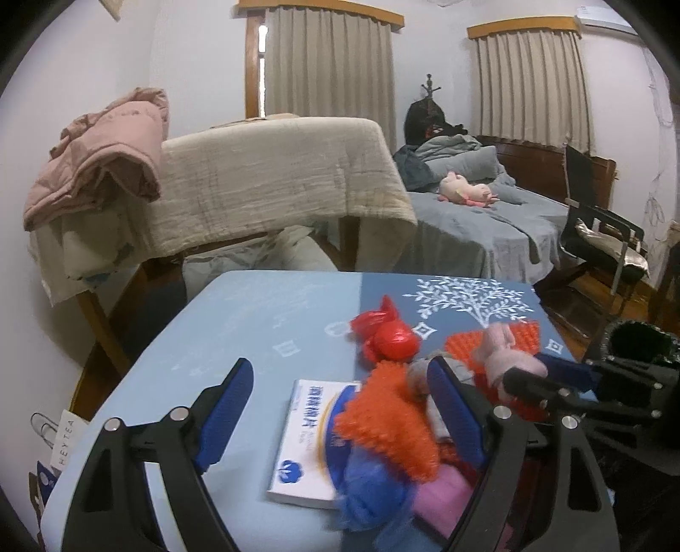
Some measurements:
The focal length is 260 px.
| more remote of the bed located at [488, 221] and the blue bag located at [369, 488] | The bed |
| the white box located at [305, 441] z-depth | 6.3 inches |
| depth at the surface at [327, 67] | 74.8 inches |
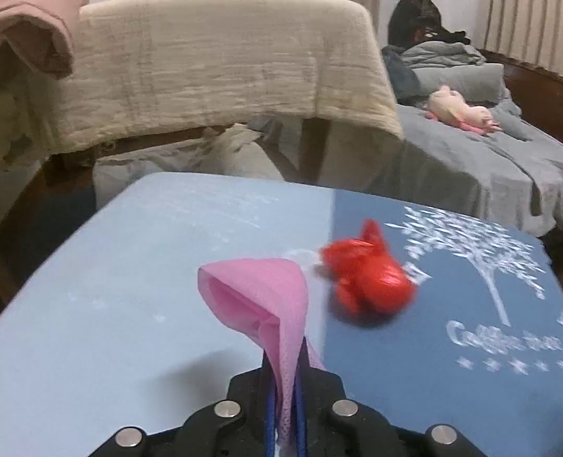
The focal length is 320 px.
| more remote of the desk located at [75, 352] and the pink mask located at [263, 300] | The desk |
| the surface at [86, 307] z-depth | 8.7 inches |
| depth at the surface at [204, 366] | 7.4 inches |
